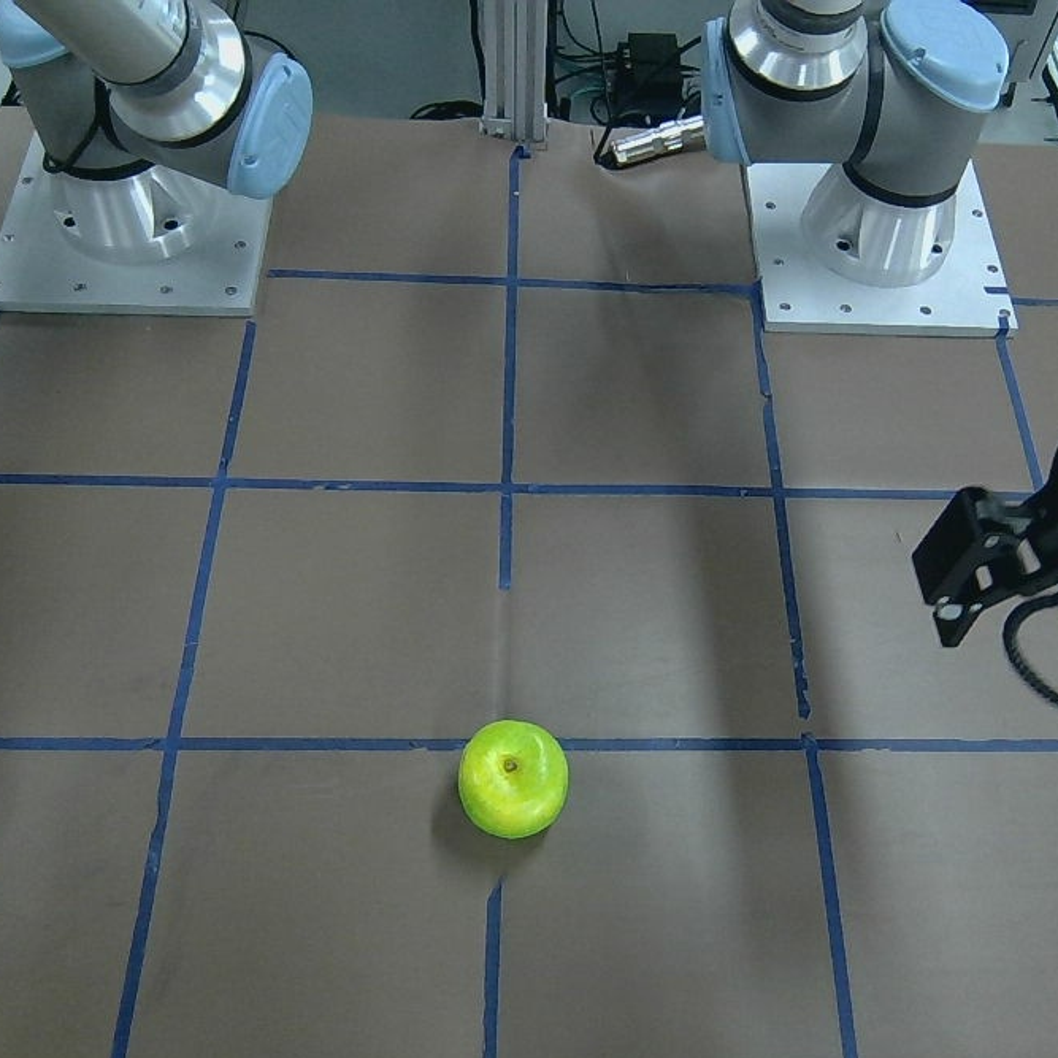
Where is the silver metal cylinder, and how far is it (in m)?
(667, 137), 1.179 m
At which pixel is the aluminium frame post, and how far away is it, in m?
(514, 32), 1.088 m
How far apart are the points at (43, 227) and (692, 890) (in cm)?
88.4
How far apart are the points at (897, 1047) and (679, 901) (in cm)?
17.5
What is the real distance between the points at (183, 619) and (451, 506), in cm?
23.8
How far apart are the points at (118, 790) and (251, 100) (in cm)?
54.0
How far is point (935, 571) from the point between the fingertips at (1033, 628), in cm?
8.8
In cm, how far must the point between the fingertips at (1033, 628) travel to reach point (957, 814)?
32.2
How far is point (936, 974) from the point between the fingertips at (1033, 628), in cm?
33.6
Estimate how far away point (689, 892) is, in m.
0.80
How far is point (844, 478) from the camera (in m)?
0.99
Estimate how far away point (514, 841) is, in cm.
81.0
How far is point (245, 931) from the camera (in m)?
0.77
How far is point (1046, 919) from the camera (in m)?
0.80
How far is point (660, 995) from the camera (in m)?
0.77
